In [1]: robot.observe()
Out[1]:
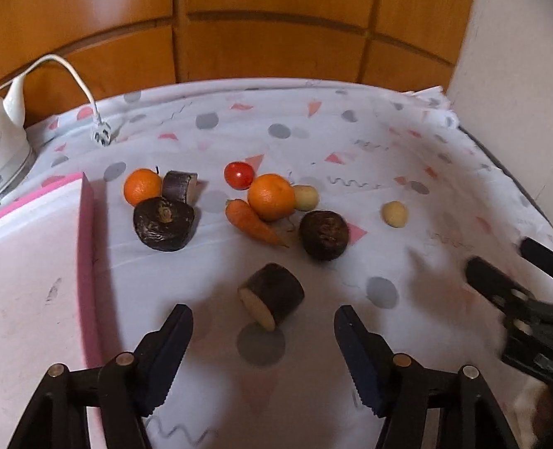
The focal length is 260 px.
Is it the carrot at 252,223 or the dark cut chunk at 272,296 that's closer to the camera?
The dark cut chunk
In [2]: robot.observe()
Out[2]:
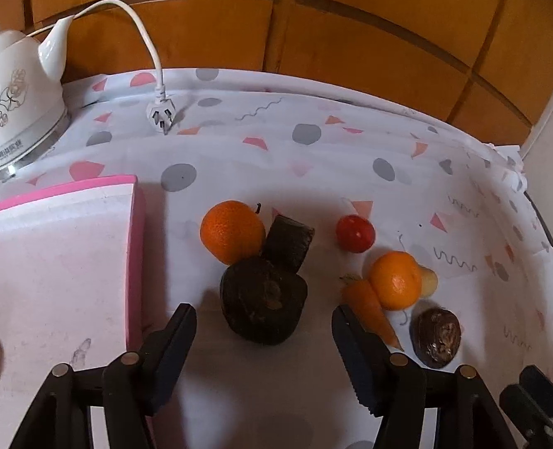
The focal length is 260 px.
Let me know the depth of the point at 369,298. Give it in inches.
5.7 inches
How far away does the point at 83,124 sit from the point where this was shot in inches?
9.1 inches
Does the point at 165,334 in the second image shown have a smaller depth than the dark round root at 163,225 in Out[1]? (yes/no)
Yes
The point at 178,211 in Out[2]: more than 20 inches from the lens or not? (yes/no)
No
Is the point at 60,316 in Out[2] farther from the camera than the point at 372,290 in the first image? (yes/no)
No
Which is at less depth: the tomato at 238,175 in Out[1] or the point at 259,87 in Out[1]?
The tomato at 238,175 in Out[1]
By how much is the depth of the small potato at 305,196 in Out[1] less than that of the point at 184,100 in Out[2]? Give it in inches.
2.4 inches
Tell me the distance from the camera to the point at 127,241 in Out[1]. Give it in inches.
7.3 inches
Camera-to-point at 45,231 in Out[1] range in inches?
7.0 inches
